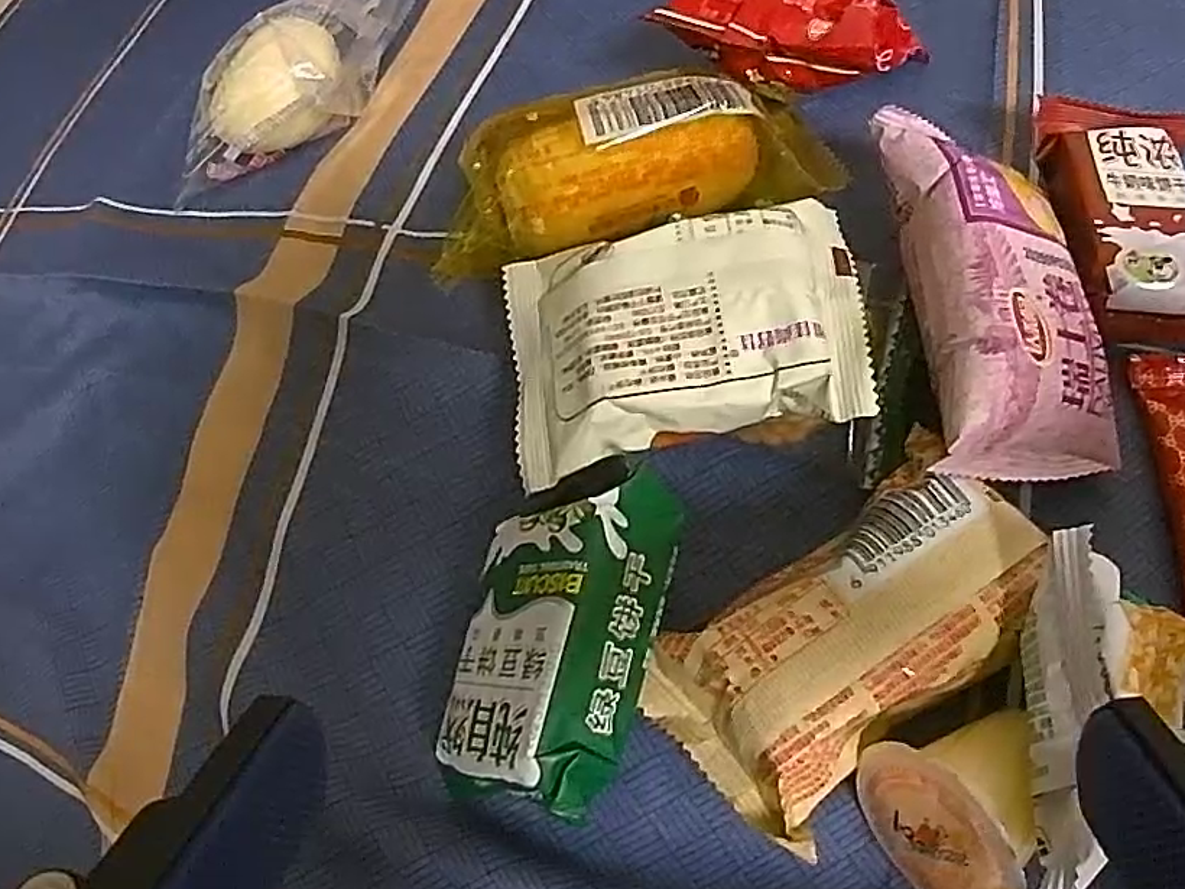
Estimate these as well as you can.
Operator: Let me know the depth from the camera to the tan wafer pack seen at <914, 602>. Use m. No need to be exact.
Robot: Depth: 0.17 m.
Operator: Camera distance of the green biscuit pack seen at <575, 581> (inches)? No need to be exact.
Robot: I'd say 7 in.
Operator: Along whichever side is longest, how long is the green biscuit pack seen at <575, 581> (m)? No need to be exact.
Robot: 0.06 m, roughly.
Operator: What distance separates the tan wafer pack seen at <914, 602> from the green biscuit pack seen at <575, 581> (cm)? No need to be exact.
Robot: My estimate is 7 cm.
